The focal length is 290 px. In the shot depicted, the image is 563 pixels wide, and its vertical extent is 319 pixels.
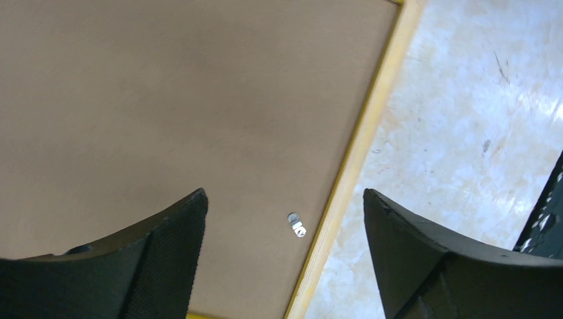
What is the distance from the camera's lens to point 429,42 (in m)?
0.243

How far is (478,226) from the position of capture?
282 millimetres

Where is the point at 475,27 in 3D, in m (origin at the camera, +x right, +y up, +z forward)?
(0.163, 0.113, 0.244)

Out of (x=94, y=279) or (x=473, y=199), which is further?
(x=473, y=199)

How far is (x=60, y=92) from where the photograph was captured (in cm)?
21.8

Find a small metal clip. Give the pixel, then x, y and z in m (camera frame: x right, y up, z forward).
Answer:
[297,226], at (0.010, -0.059, 0.254)

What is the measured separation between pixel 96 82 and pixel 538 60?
1.228 ft

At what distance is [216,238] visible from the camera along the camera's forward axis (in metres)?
0.250

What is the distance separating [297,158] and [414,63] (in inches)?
5.12

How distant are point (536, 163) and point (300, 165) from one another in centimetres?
23.2

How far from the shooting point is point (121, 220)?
24.0cm

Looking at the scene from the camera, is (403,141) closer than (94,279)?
No

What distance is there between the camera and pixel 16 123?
221 mm

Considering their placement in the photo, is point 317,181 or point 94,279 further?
point 317,181

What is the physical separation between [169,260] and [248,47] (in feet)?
0.566

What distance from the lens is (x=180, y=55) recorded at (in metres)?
0.218

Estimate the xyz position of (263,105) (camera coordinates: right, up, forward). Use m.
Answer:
(-0.018, 0.043, 0.231)

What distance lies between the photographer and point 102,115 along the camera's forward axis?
0.731 ft
